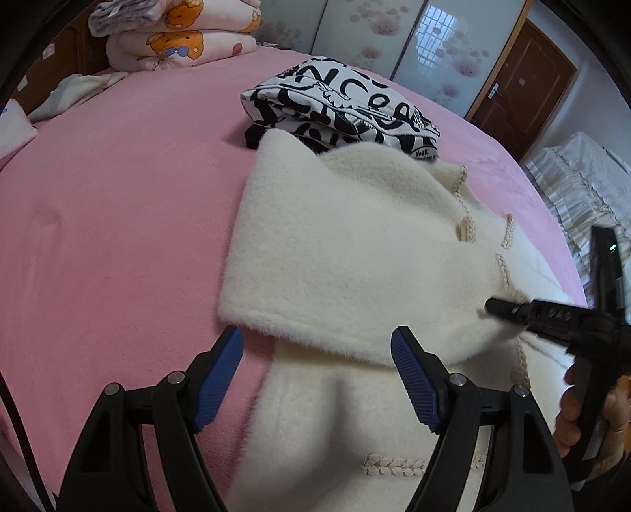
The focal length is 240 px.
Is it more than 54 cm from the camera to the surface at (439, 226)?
No.

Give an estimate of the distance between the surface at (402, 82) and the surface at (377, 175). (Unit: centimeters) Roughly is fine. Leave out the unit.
189

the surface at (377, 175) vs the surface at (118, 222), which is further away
surface at (377, 175)

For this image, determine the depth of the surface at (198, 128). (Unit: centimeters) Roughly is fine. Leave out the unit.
31

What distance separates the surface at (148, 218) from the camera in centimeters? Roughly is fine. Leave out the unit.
20

